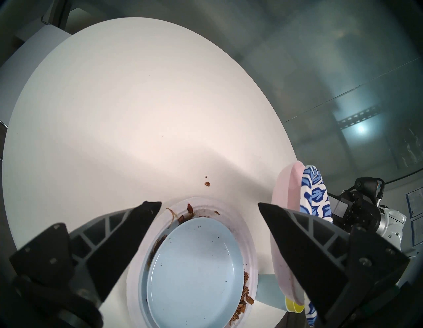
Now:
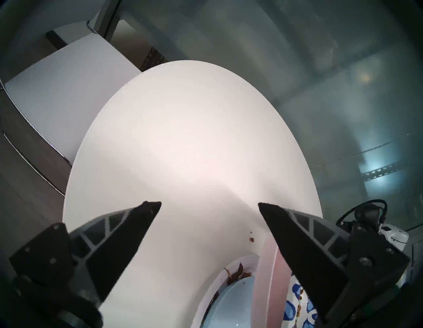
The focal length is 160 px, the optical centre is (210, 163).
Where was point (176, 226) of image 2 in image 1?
[110, 171]
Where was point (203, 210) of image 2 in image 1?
[143, 156]
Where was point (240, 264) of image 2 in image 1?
[191, 206]
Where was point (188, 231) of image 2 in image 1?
[125, 176]
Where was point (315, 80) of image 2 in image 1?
[274, 27]
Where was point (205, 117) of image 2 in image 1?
[143, 67]
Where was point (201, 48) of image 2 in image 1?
[152, 12]
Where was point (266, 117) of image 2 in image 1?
[224, 68]
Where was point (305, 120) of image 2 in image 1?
[272, 71]
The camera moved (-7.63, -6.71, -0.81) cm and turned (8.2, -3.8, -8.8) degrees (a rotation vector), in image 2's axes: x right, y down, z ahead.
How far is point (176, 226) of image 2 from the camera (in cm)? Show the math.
Same point in image 1: (110, 171)
Lens distortion: too large to triangulate
Estimated depth ≈ 22.2 cm
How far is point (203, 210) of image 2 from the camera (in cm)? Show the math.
Same point in image 1: (143, 156)
Lens distortion: small
Corrected for the turn = (143, 156) rotated by (-8.2, 3.8, 8.8) degrees = (155, 170)
Disparity in x = 155 − 203 = -48 px
Pixels from centre = 155 − 210 = -55 px
Depth = (focal length × move right − pixels from centre × move ahead) ÷ disparity = (160 × (-7.63) − (-55) × (-0.81)) ÷ (-48) = (-1220.8 − 44.55) ÷ (-48) = -1265.35 ÷ (-48) = 26.4 cm
